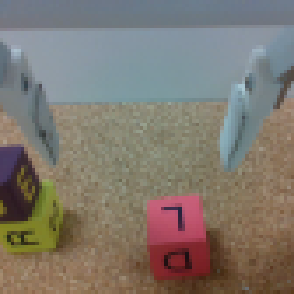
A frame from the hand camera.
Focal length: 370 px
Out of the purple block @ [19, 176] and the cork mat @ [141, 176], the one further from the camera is the cork mat.
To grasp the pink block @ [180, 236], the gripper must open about 0.031 m.
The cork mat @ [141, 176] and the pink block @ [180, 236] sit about 0.096 m from each other.
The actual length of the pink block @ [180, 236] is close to 0.045 m.
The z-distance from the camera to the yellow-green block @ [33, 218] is 0.232 m.
